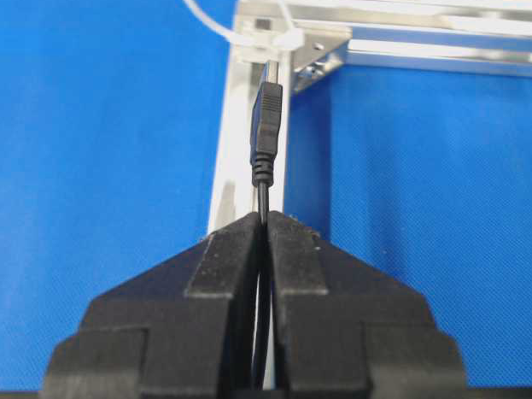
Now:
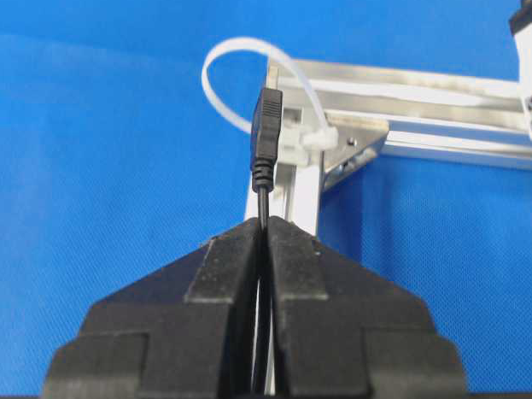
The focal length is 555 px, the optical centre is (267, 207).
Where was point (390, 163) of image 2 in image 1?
[356, 72]
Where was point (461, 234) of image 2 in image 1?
[422, 129]
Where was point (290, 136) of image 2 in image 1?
[261, 39]
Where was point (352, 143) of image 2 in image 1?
[318, 48]
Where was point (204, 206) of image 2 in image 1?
[186, 115]
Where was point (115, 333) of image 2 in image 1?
on the gripper
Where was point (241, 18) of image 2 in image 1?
out of view
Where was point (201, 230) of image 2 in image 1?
[183, 135]
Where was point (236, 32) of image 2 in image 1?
out of view
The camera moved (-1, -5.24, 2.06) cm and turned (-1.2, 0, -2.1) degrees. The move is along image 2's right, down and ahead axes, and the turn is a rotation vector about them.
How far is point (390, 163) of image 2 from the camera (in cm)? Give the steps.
Same point in image 1: (356, 72)
Lens distortion: small
With the camera's turn undone = (356, 72) rotated by (1.2, 0, 2.1) degrees = (362, 63)
Disparity in y = 63 - 163 = -100 px
Pixels from centre = 63 - 207 = -144 px
Depth = (focal length * move down - pixels from centre * move ahead) / disparity = (555 * (-5.24) - (-144) * 2.06) / (-100) = (-2908.2 - (-296.64)) / (-100) = -2611.56 / (-100) = 26.1 cm
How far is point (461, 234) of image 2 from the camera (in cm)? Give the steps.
Same point in image 1: (422, 129)
Lens distortion: small
With the camera's turn undone = (422, 129) rotated by (1.2, 0, 2.1) degrees = (425, 123)
Disparity in y = 123 - 234 = -111 px
Pixels from centre = 123 - 207 = -84 px
Depth = (focal length * move down - pixels from centre * move ahead) / disparity = (555 * (-5.24) - (-84) * 2.06) / (-111) = (-2908.2 - (-173.04)) / (-111) = -2735.16 / (-111) = 24.6 cm
